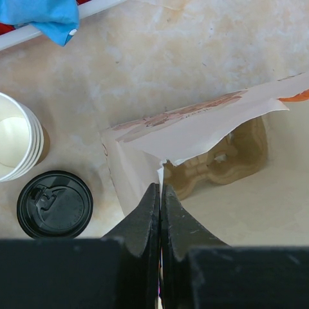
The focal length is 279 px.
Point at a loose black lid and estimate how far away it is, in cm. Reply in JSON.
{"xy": [55, 204], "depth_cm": 36.4}
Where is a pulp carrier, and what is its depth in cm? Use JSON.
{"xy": [225, 157], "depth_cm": 39.7}
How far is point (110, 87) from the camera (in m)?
0.40
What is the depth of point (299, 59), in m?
0.44
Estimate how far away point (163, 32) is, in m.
0.41
